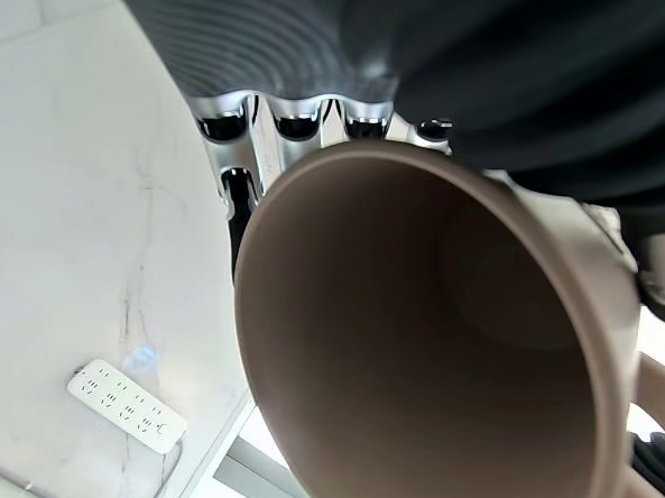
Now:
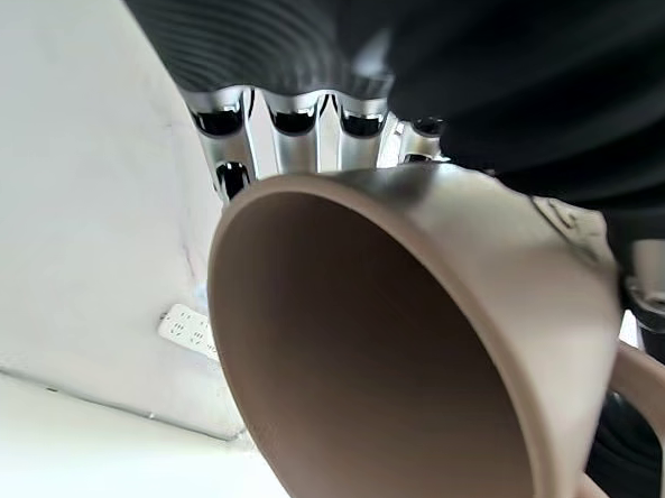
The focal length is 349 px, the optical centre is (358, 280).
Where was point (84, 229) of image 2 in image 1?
[23, 261]
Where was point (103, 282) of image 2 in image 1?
[24, 319]
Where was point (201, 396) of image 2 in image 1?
[96, 472]
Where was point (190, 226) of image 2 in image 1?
[138, 277]
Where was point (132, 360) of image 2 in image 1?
[27, 415]
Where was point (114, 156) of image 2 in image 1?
[81, 199]
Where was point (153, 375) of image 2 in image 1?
[46, 436]
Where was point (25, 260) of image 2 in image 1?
out of view
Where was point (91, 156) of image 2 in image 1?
[56, 194]
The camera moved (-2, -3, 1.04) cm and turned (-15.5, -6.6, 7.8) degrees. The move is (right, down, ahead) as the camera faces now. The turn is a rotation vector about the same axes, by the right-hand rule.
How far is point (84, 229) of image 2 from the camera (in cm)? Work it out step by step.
Same point in image 1: (23, 261)
Lens distortion: small
With the camera's turn undone = (23, 261) rotated by (15.5, 6.6, -7.8) degrees = (78, 211)
Shift in y = 211 - 229 = -18 px
Pixels from centre = 211 - 280 = -69 px
Depth = (focal length × move down - pixels from centre × move ahead) / shift = (349 × (-3) - (-69) × 1.04) / (-18) = (-1047 - (-71.76)) / (-18) = -975.24 / (-18) = 54.2 cm
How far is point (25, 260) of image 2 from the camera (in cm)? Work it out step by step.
Same point in image 1: out of view, so can't triangulate
Estimated depth ≈ 49.8 cm
